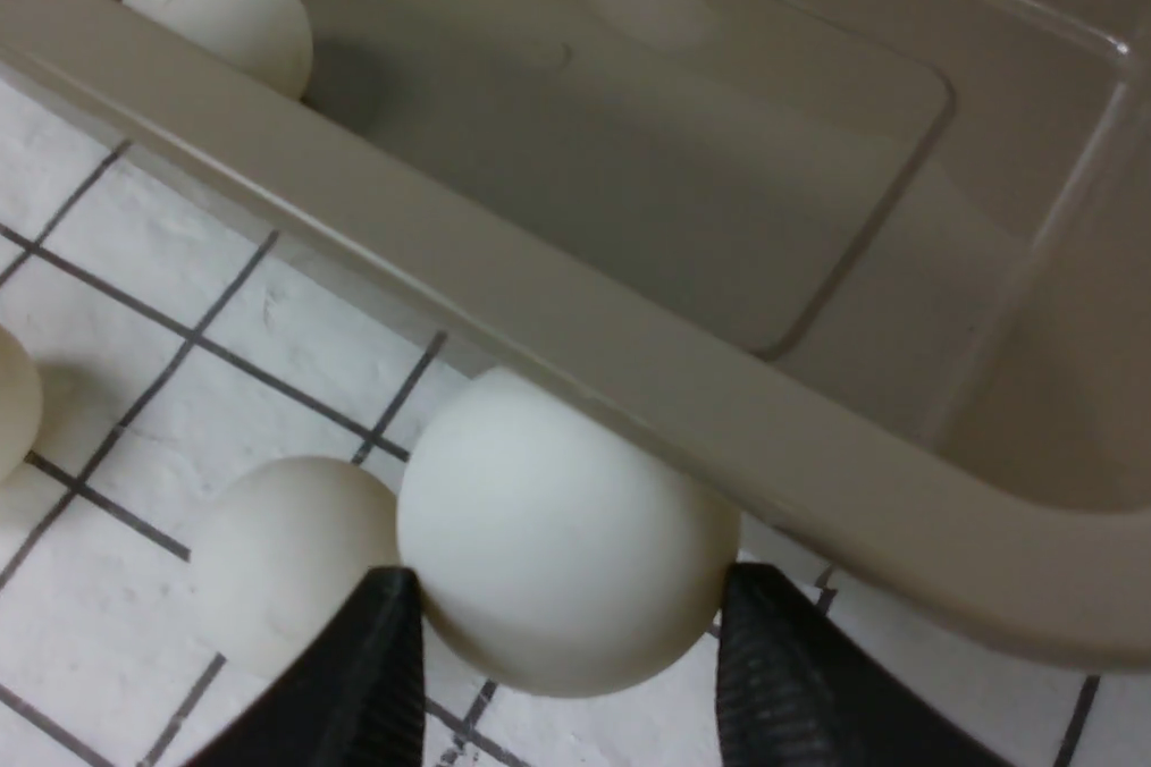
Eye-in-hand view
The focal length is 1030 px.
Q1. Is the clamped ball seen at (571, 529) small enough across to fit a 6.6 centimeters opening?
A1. yes

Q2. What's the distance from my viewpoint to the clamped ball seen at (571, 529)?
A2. Roughly 10.7 centimeters from the viewpoint.

